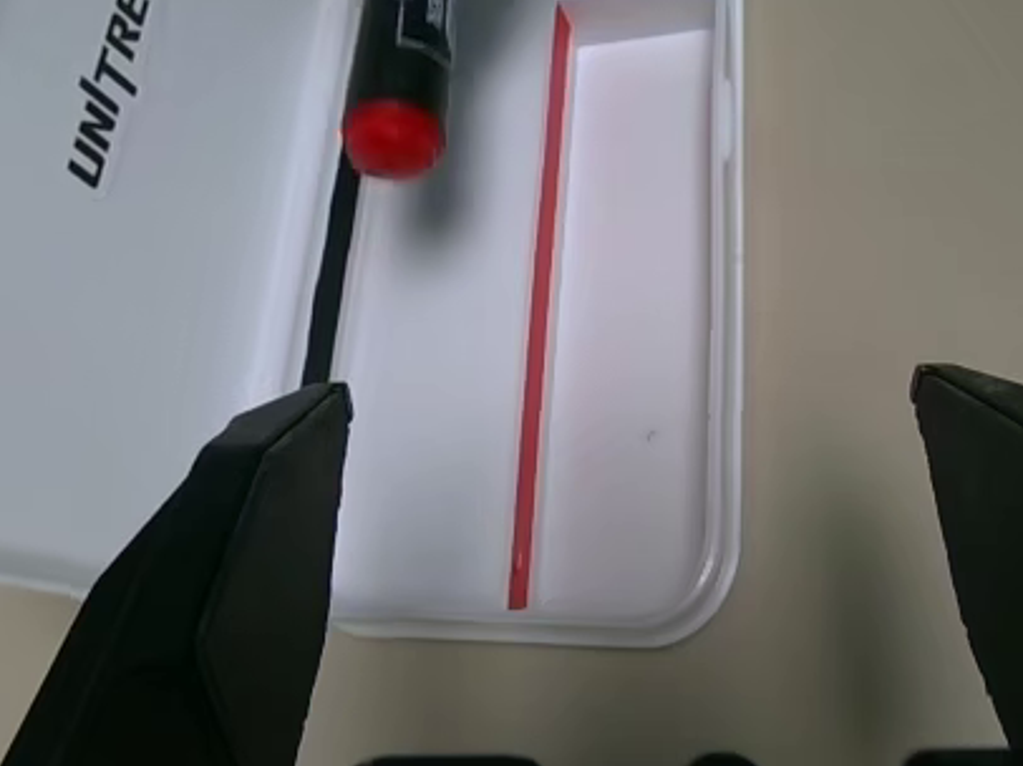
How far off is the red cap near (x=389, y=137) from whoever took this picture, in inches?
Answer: Its depth is about 7.1 inches.
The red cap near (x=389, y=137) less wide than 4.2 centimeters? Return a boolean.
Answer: True
